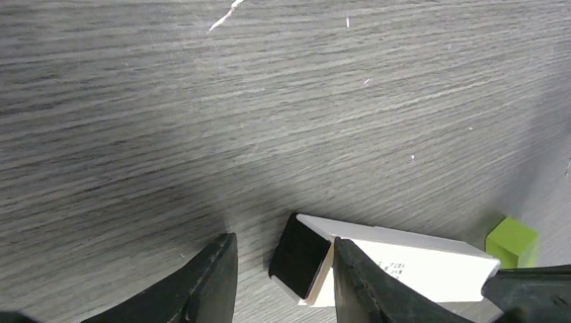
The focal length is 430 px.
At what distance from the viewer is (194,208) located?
13.7 cm

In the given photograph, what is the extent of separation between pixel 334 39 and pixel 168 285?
9.5 centimetres

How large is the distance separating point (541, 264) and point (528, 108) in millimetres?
218

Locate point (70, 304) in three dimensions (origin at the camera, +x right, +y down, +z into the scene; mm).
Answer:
(-64, 43, 124)

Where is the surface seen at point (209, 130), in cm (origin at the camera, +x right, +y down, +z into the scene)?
(-2.3, -0.9, 13.0)

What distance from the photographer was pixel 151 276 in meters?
0.137

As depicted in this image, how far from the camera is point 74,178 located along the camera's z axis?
0.365 feet

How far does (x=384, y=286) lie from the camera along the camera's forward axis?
0.311 ft

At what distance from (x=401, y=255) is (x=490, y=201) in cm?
12.1

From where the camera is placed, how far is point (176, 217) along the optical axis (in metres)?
0.135

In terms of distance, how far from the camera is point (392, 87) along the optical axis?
0.564 ft

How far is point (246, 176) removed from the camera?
0.475ft

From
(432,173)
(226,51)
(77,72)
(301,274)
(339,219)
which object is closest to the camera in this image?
(77,72)

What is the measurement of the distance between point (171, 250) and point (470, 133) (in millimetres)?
164

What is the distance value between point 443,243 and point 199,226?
0.138 m

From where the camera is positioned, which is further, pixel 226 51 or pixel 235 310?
pixel 235 310

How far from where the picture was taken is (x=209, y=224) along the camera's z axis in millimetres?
143

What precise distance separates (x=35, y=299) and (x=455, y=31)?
18.2cm

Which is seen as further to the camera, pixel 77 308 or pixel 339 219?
pixel 339 219

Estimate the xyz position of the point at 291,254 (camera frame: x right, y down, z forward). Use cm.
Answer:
(0.2, 3.6, 16.1)

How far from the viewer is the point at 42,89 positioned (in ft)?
0.329

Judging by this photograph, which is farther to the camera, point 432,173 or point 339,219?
point 432,173

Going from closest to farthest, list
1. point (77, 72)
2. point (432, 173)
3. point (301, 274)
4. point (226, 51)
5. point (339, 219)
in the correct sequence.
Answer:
point (77, 72), point (226, 51), point (301, 274), point (339, 219), point (432, 173)
